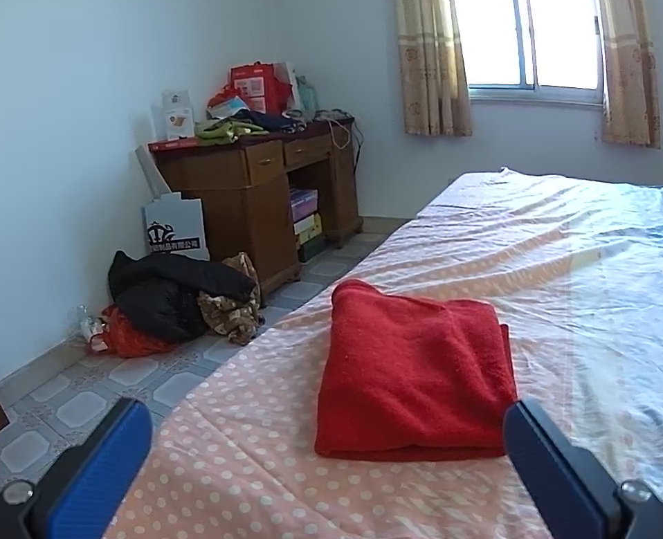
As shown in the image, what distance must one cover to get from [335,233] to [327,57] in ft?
3.806

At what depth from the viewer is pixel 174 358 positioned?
1.568 meters

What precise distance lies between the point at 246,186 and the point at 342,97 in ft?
3.875

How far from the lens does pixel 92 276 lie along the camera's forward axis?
67.40 inches

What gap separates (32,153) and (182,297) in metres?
0.897

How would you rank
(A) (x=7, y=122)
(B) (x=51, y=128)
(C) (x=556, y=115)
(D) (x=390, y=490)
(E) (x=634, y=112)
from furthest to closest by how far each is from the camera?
(C) (x=556, y=115) → (E) (x=634, y=112) → (B) (x=51, y=128) → (A) (x=7, y=122) → (D) (x=390, y=490)

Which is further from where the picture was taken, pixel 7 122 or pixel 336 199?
pixel 336 199

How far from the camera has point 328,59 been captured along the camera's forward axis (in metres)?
2.511

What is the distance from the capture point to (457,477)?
319 millimetres

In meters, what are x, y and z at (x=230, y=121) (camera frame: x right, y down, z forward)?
(-0.444, -0.655, 1.755)

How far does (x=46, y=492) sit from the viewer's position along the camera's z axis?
0.060 metres

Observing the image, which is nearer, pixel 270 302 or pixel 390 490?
pixel 390 490

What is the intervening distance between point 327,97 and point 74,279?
189.1 cm

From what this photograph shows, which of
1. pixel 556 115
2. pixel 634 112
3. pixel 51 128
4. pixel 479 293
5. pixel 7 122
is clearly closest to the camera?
pixel 479 293

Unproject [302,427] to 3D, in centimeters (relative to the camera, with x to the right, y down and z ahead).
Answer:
(-2.8, 15.1, 38.6)

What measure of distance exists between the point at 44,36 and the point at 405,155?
209.1 centimetres

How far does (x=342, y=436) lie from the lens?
34.1 centimetres

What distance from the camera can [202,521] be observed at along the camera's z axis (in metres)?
0.288

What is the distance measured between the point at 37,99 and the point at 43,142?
0.620 ft

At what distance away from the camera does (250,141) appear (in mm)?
1746

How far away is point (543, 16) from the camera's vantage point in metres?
1.886

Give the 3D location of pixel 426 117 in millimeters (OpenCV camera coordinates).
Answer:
(546, -874, 2282)

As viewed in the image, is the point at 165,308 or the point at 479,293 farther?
the point at 165,308
